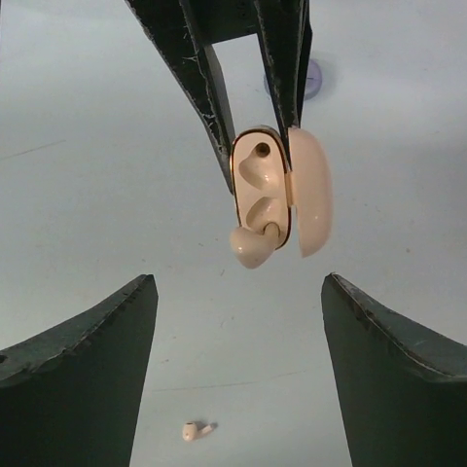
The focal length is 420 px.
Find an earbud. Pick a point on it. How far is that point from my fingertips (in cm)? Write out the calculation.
Where the fingertips would meet: at (239, 283), depth ≈ 14.9 cm
Earbud: at (253, 245), depth ≈ 16.8 cm
Ahead = object depth - fingertip depth = 16.8 - 14.9 = 1.9 cm
Right of the fingertips ≈ 0.6 cm
Down from the fingertips ≈ -1.3 cm
Total distance = √(ahead² + right² + down²) = √(1.9² + 0.6² + (-1.3)²) = 2.4 cm
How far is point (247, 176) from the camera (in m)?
0.17
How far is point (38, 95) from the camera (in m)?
0.44
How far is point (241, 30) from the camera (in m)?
0.20
